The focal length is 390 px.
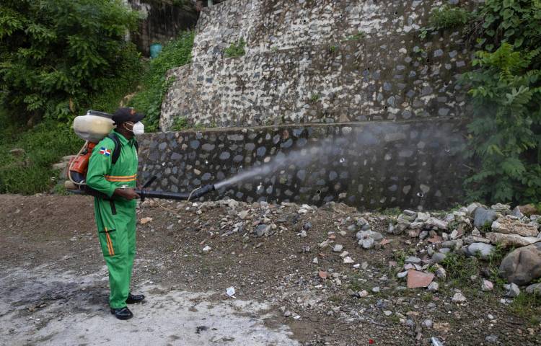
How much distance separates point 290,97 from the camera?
801 cm

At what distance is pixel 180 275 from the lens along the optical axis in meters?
4.52

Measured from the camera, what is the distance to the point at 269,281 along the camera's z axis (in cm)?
411

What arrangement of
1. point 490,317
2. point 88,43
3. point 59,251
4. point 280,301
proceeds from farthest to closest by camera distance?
point 88,43, point 59,251, point 280,301, point 490,317

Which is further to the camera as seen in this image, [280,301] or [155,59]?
[155,59]

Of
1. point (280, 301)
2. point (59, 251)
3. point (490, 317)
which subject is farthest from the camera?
point (59, 251)

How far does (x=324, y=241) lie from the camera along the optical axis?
4504mm

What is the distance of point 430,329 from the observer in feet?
9.71

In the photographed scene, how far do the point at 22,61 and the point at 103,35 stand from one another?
236cm

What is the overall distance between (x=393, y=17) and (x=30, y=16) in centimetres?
1004

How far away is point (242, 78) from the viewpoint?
8906mm

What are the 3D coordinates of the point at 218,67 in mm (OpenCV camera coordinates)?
(-1237, -2535, 9438)

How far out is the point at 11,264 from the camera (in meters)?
5.56

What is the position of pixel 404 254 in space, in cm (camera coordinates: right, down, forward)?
(134, 82, 395)

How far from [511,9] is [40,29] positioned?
1125 cm

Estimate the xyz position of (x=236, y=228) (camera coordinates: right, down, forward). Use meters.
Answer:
(-0.46, 0.76, 5.37)

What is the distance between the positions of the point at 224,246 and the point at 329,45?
4719 millimetres

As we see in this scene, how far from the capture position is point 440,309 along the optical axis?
125 inches

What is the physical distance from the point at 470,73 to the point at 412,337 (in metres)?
3.94

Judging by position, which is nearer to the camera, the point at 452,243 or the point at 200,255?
the point at 452,243

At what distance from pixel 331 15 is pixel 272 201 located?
14.0 feet

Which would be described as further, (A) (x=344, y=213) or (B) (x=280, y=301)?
(A) (x=344, y=213)

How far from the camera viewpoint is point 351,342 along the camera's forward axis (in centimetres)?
291
